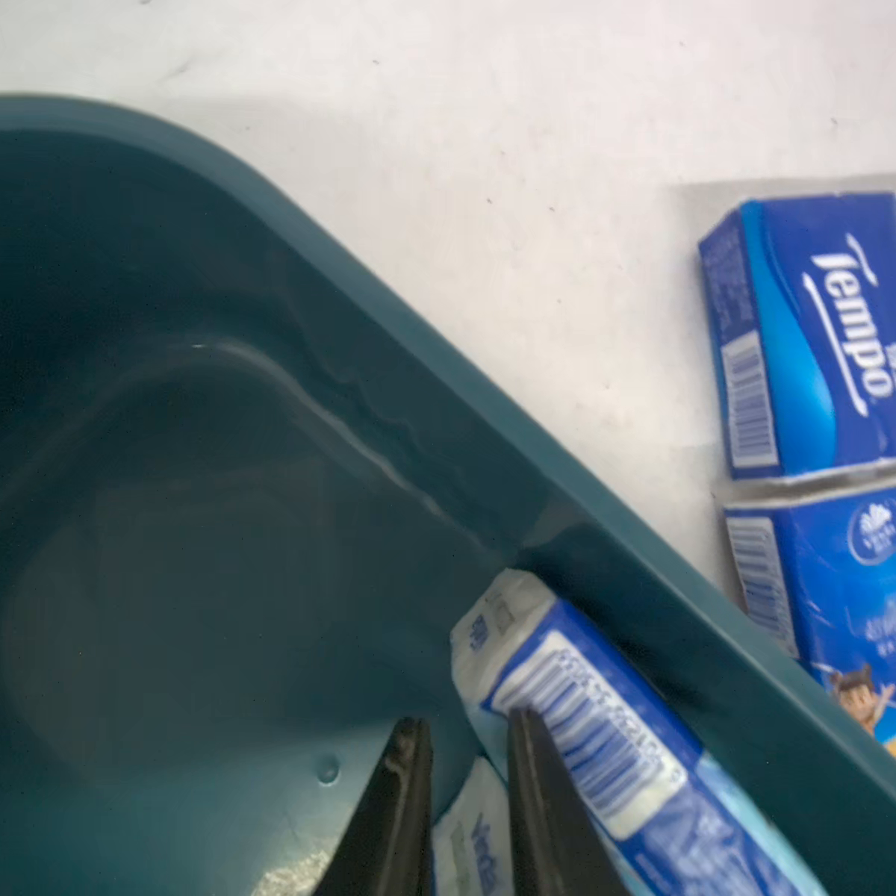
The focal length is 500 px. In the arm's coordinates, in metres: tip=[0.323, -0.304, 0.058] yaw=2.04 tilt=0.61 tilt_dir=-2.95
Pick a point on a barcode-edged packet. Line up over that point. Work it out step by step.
Barcode-edged packet: at (583, 722)
Spot straight below the gripper: (427, 672)
Gap right in the picture ~ 0.022 m
Gap up in the picture ~ 0.003 m
Picture right, in the arm's axes = (cos(yaw), sin(yaw)) = (cos(2.04), sin(2.04)) = (-0.452, 0.892)
Picture up, in the arm's axes = (-sin(yaw), cos(yaw)) = (-0.892, -0.452)
Move = gap right * picture right + gap up * picture up = 0.022 * (-0.452, 0.892) + 0.003 * (-0.892, -0.452) = (-0.013, 0.018) m
Target = tip + move = (0.323, -0.304) + (-0.013, 0.018) = (0.310, -0.286) m
Length of the move = sqrt((-0.013)**2 + 0.018**2) = 0.022 m
Lined up to begin with (within 0.02 m)? 0.022 >= 0.02, so no
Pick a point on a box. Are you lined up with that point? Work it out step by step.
Box: at (25, 388)
Spot straight below the gripper: (427, 672)
Gap right in the picture ~ -0.094 m
Gap up in the picture ~ 0.066 m
Picture right, in the arm's axes = (cos(yaw), sin(yaw)) = (cos(2.04), sin(2.04)) = (-0.452, 0.892)
Picture up, in the arm's axes = (-sin(yaw), cos(yaw)) = (-0.892, -0.452)
Move = gap right * picture right + gap up * picture up = -0.094 * (-0.452, 0.892) + 0.066 * (-0.892, -0.452) = (-0.016, -0.114) m
Target = tip + move = (0.323, -0.304) + (-0.016, -0.114) = (0.307, -0.418) m
Length of the move = sqrt((-0.016)**2 + (-0.114)**2) = 0.115 m
Lined up (within 0.02 m)? 0.115 >= 0.02, so no
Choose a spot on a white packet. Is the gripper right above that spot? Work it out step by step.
White packet: at (478, 835)
Spot straight below the gripper: (427, 672)
Gap right in the picture ~ 0.007 m
Gap up in the picture ~ -0.024 m
Picture right, in the arm's axes = (cos(yaw), sin(yaw)) = (cos(2.04), sin(2.04)) = (-0.452, 0.892)
Picture up, in the arm's axes = (-sin(yaw), cos(yaw)) = (-0.892, -0.452)
Move = gap right * picture right + gap up * picture up = 0.007 * (-0.452, 0.892) + (-0.024) * (-0.892, -0.452) = (0.018, 0.017) m
Target = tip + move = (0.323, -0.304) + (0.018, 0.017) = (0.341, -0.287) m
Length of the move = sqrt(0.018**2 + 0.017**2) = 0.025 m
Lined up (within 0.02 m)? 0.025 >= 0.02, so no
